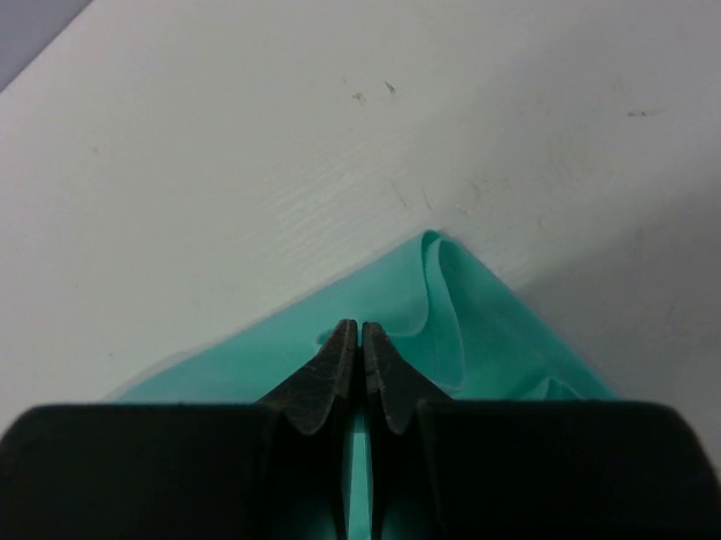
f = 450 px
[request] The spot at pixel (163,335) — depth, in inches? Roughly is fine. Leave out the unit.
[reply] 10
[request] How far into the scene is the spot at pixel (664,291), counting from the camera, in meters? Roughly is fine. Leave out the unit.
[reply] 0.17
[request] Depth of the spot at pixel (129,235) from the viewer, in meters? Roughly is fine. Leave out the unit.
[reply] 0.27
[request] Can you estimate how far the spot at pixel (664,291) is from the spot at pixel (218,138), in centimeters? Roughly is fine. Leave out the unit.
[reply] 22
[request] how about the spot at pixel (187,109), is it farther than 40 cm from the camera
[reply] No.
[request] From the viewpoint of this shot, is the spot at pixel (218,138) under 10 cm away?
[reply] No.
